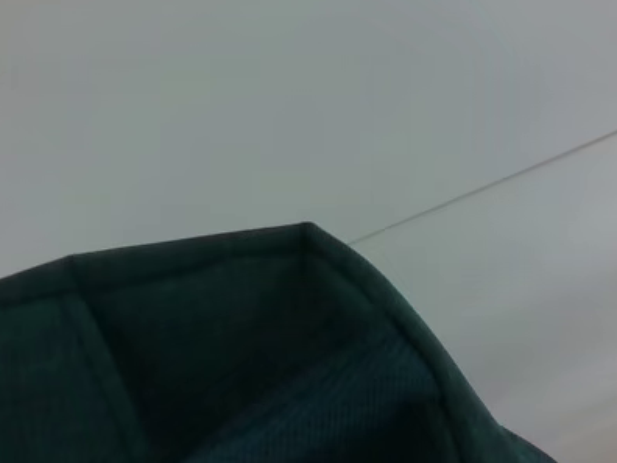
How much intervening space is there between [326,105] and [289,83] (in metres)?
0.032

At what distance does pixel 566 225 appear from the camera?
723 mm

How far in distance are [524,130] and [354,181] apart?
0.362 ft

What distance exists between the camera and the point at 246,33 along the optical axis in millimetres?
438

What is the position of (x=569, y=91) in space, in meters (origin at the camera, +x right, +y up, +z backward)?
(0.154, 0.083, -0.575)

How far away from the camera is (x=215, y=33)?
430mm

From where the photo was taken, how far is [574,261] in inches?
30.81

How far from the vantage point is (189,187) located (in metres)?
0.517

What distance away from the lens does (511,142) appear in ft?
1.966

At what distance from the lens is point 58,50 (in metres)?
0.405

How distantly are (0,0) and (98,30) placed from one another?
45 mm

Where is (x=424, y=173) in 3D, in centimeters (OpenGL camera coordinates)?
(7.1, 3.6, -59.2)

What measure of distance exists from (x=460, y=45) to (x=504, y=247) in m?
0.248

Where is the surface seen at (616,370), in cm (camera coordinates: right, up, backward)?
(33.4, -15.2, -106.7)

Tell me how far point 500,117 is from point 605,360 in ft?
1.758

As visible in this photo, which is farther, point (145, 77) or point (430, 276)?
point (430, 276)

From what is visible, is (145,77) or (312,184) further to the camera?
(312,184)

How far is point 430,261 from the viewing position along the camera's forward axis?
692 millimetres

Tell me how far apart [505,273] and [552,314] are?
12.8cm

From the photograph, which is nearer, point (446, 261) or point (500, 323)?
point (446, 261)

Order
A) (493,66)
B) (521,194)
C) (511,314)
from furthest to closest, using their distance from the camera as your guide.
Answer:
(511,314)
(521,194)
(493,66)

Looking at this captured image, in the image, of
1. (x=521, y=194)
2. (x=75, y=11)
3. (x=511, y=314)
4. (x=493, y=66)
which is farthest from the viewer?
(x=511, y=314)

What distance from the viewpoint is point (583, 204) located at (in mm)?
706
